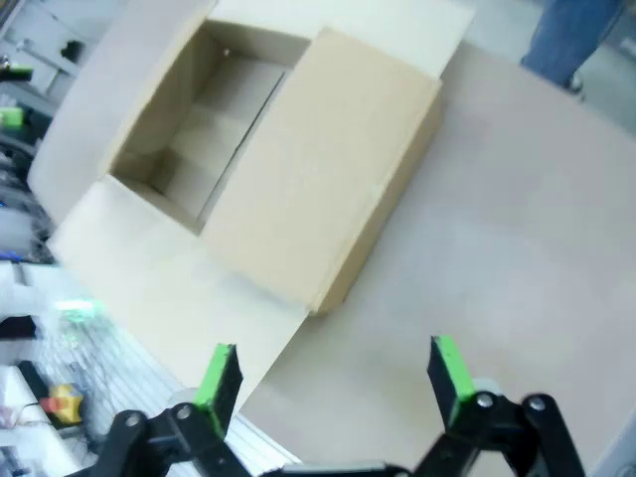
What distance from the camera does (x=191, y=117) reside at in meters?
0.503

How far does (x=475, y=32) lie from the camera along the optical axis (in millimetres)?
1220

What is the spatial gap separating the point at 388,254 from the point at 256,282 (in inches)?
6.13

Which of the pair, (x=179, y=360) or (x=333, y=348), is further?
(x=333, y=348)

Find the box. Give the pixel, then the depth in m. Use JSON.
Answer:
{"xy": [288, 160], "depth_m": 0.305}

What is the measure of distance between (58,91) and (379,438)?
10.165 feet

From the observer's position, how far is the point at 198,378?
1.009ft

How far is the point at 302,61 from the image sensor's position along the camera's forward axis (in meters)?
0.299

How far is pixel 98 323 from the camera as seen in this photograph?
0.705m

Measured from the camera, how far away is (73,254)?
0.380 meters

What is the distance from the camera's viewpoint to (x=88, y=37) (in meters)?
2.103

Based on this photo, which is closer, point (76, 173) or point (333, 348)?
point (333, 348)

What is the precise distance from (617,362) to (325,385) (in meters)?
0.364

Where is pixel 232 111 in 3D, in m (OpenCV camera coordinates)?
(-0.124, -0.192, 0.480)

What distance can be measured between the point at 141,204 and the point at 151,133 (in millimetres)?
138

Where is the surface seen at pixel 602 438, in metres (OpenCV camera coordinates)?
(0.350, 0.237, 0.295)

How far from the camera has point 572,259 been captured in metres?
0.340

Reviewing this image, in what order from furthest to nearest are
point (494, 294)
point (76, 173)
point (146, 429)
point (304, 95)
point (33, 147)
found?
1. point (33, 147)
2. point (76, 173)
3. point (494, 294)
4. point (304, 95)
5. point (146, 429)
